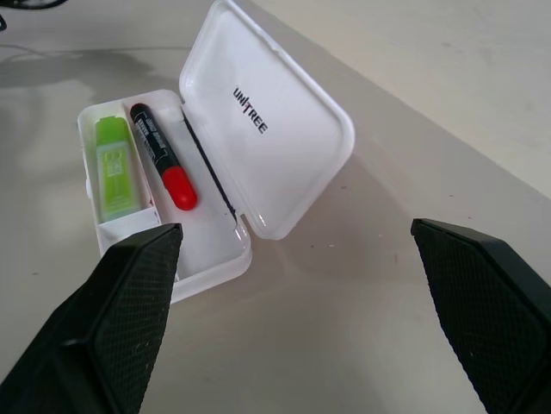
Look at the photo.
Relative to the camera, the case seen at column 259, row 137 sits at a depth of 22 cm.
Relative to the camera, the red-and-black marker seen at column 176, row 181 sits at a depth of 24 cm.
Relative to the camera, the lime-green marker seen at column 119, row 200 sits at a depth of 23 cm.
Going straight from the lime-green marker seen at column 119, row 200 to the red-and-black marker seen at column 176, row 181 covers 4 cm.
